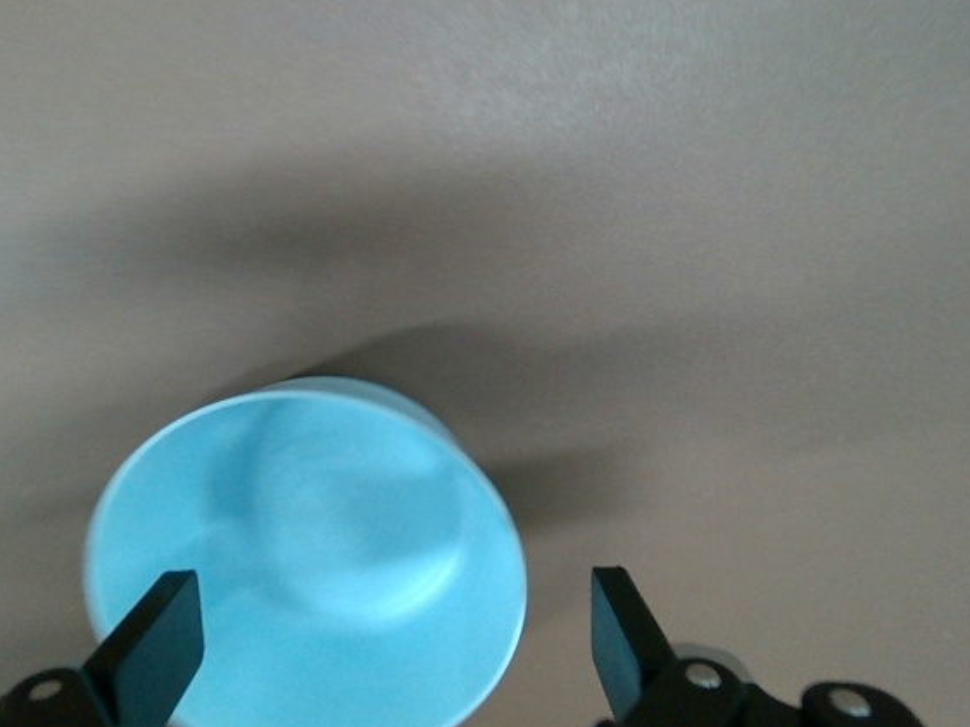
Input: How far off is the blue bowl @ (308, 570) from the hand's fingertips?
Output: around 3.0 inches
